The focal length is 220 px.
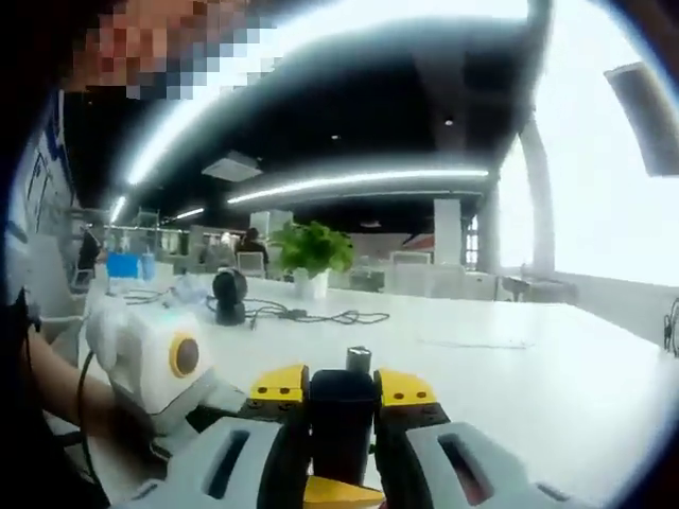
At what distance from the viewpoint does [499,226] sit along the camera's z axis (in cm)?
346.0

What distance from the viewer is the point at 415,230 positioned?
5.007m

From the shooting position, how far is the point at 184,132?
7.550 ft

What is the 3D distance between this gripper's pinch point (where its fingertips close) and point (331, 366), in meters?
0.256

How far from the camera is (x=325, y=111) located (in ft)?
7.903

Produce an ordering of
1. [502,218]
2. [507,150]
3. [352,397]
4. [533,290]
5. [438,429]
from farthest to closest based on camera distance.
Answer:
[502,218] → [507,150] → [533,290] → [352,397] → [438,429]

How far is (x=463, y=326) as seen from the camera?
1.863ft

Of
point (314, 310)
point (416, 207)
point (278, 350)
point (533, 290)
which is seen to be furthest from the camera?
point (416, 207)

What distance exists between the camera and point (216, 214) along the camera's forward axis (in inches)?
188.64

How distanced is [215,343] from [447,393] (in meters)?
0.424

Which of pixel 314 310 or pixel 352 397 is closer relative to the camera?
pixel 352 397

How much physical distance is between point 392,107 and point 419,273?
2128 mm

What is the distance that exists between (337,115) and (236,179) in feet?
9.037

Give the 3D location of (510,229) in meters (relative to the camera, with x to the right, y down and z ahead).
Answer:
(2.517, -0.519, 2.872)

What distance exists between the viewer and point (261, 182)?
444.4cm

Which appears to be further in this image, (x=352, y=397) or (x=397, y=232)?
(x=397, y=232)

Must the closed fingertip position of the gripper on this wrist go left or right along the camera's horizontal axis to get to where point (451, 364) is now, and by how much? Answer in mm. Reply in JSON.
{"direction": "right", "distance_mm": 168}

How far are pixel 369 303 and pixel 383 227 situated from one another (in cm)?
437.6

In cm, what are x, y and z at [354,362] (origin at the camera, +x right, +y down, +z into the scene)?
(0.4, 10.9, 22.9)

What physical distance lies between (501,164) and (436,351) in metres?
4.016

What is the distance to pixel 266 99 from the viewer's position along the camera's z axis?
206.9cm

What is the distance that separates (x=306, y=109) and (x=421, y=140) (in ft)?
5.578

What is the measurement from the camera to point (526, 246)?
2246mm

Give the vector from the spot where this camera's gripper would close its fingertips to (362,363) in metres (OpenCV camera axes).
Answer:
(0.001, 0.055, 0.101)

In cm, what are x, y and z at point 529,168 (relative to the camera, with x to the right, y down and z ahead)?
(216.3, -114.3, 189.6)

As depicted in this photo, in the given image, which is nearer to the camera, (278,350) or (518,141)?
(278,350)

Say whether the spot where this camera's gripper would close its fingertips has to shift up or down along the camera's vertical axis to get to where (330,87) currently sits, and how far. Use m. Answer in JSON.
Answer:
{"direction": "up", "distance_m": 2.016}
